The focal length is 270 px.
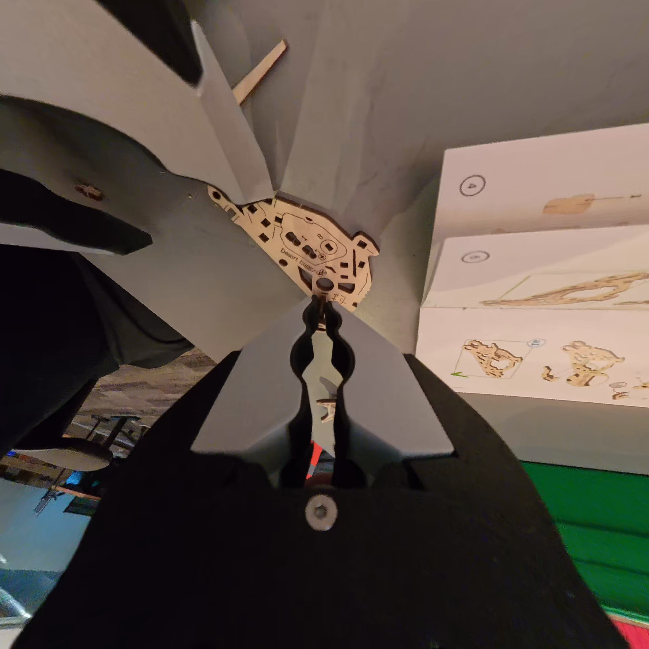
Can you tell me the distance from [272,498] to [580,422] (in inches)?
10.28

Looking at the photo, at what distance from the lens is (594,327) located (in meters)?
0.13

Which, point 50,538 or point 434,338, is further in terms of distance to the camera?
point 50,538

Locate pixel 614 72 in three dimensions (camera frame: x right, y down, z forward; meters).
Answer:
(0.077, -0.067, 0.073)

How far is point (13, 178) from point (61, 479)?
16.872 ft

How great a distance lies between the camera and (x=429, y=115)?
0.09m

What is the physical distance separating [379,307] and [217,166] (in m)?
0.11

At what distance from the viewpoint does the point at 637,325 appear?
0.13 m

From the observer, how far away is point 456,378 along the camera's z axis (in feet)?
0.64

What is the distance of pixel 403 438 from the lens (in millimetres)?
67

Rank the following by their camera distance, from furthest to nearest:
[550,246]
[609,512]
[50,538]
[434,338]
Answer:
1. [50,538]
2. [609,512]
3. [434,338]
4. [550,246]

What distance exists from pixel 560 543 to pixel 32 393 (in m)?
0.30

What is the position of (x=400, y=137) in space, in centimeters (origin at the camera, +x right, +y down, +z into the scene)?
(2.6, -6.4, 9.3)

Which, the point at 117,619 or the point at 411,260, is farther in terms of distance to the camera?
the point at 411,260

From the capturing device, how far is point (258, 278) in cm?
15.8

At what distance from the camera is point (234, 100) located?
0.07 metres

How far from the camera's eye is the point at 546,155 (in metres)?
0.07

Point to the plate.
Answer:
[309, 245]
